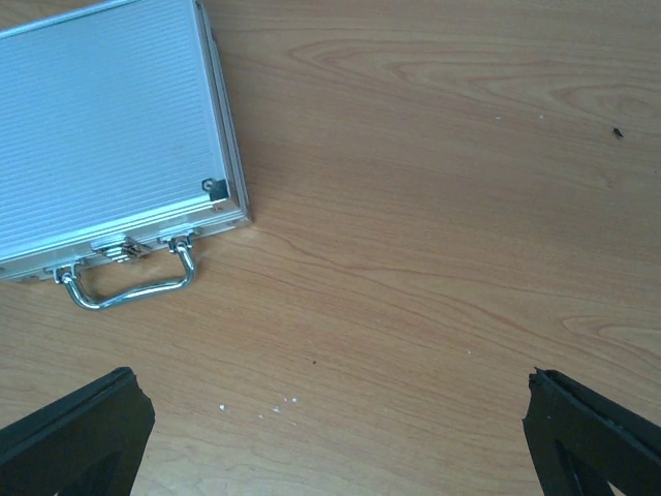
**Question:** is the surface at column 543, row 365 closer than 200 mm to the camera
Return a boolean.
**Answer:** false

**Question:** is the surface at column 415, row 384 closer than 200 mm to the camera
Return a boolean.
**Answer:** false

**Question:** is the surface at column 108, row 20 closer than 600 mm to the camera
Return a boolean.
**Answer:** true

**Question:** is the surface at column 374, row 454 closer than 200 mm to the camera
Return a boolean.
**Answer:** false

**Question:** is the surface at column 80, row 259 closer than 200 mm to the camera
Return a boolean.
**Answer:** false

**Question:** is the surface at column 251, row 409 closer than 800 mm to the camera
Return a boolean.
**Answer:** true

